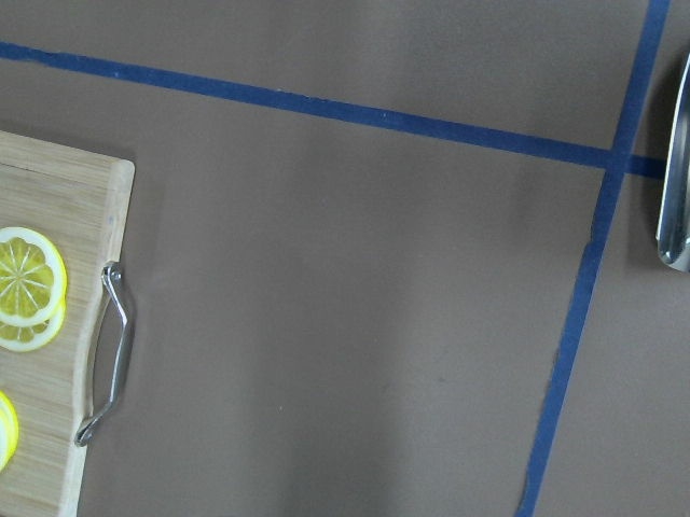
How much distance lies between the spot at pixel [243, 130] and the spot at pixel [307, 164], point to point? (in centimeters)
Estimated: 4.3 centimeters.
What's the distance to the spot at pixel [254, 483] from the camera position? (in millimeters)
Its depth is about 317 millimeters.
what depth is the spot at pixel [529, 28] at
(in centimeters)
Roughly 26.5 centimeters from the viewpoint.
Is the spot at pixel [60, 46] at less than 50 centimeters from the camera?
yes
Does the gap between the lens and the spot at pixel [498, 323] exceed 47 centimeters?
no
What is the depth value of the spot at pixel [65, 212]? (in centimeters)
Roughly 30.0 centimeters.
